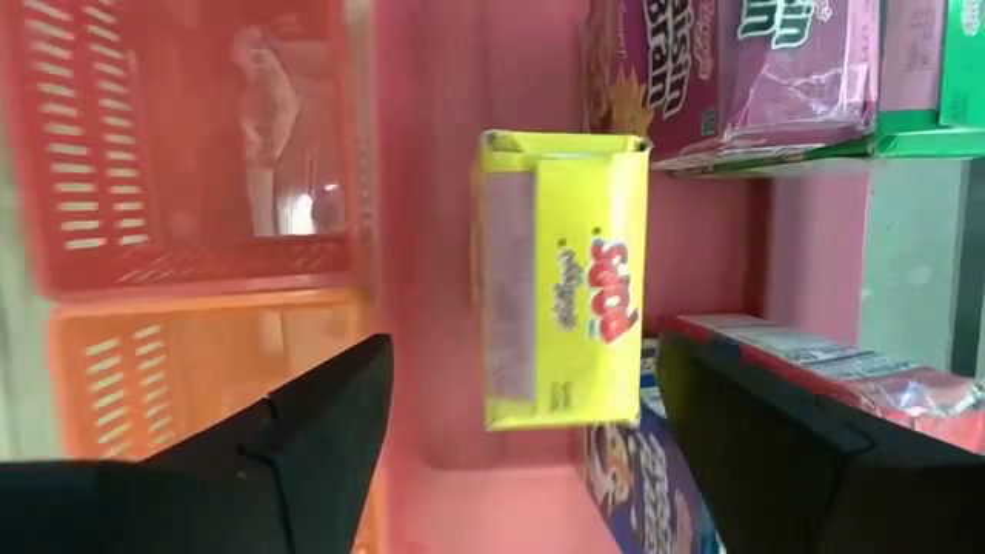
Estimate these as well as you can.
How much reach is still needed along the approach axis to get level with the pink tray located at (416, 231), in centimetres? Approx. 14 centimeters.
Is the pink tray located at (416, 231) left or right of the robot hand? Left.
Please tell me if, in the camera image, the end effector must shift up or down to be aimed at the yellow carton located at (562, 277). Up.
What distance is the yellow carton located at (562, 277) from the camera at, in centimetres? Approx. 12 centimeters.
